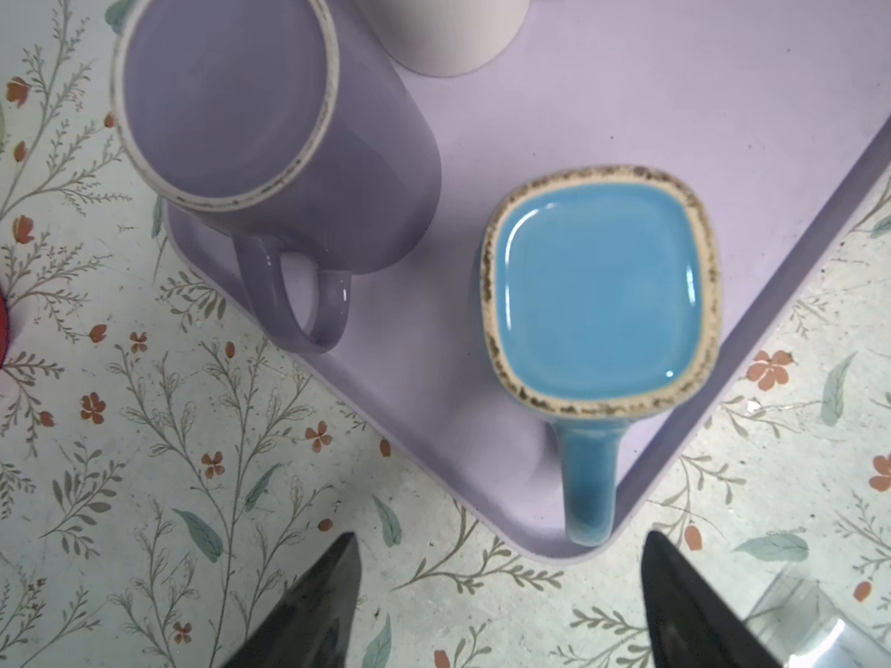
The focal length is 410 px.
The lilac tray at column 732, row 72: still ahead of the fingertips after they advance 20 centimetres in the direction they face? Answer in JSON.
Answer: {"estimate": false}
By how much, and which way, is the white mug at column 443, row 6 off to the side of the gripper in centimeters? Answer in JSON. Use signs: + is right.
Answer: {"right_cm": -2}
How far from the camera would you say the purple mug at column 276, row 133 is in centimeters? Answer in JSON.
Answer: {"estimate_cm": 12}
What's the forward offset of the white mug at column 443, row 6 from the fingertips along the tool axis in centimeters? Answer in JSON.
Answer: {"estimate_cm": 13}
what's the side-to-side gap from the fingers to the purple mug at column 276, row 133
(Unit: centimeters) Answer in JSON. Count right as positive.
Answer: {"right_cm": -6}
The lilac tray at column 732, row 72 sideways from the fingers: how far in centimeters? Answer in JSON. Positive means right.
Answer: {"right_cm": 11}
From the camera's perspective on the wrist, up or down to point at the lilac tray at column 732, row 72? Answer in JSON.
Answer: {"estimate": "up"}
